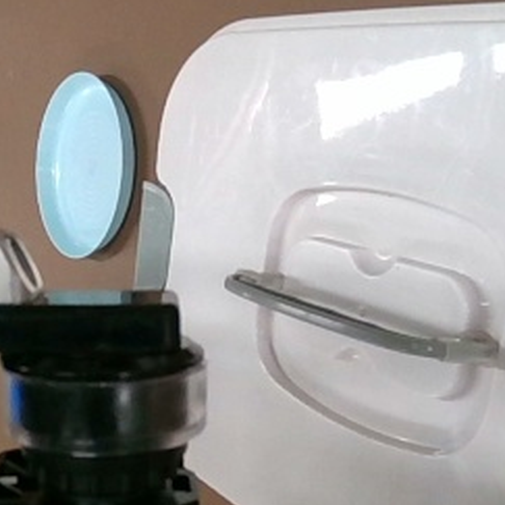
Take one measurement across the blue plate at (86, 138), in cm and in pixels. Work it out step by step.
Real size ≈ 18.4 cm
Edges: (85, 73), (85, 256)
Size in the image = 256 − 73 = 183 px
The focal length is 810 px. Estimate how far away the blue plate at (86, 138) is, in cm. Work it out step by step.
Depth = focal length × real size / size in the image = 810 × 18.4 / 183 = 81.4 cm
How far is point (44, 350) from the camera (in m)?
0.118
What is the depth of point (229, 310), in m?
0.401
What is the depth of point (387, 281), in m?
0.322
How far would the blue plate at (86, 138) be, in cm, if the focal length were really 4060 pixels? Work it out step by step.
Depth = focal length × real size / size in the image = 4060 × 18.4 / 183 = 408.2 cm
